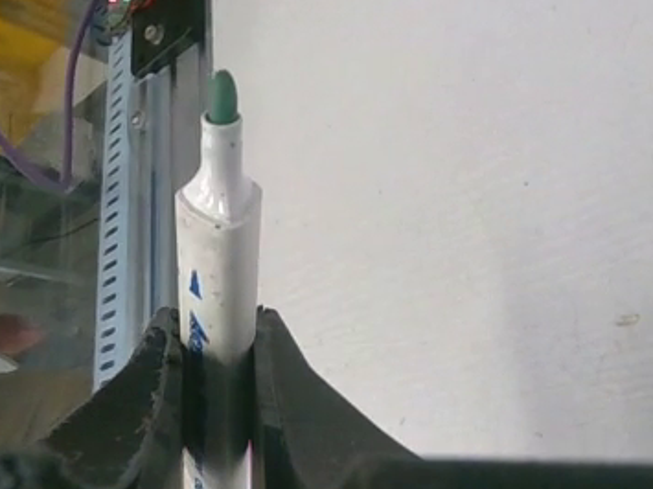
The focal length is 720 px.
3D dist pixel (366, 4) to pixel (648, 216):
0.164 metres
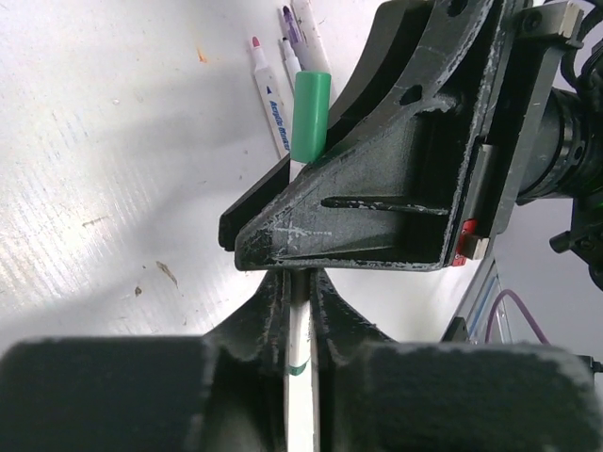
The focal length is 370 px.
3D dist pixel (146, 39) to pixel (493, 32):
0.153 metres
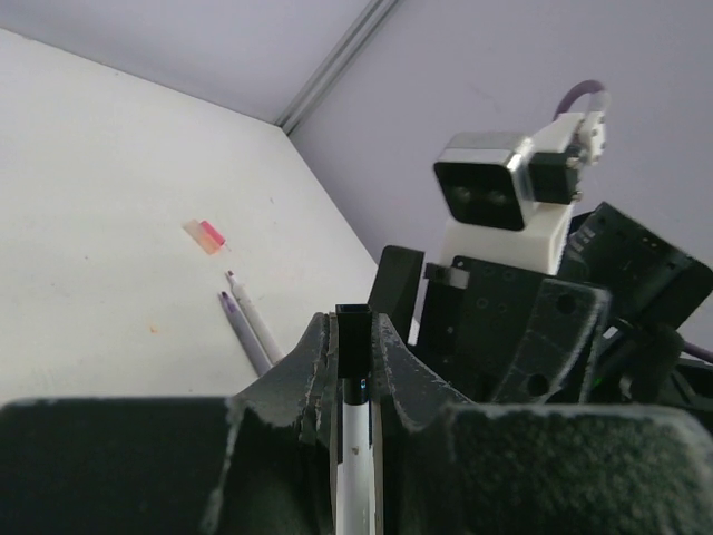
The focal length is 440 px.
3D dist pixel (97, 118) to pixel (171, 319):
0.255 metres
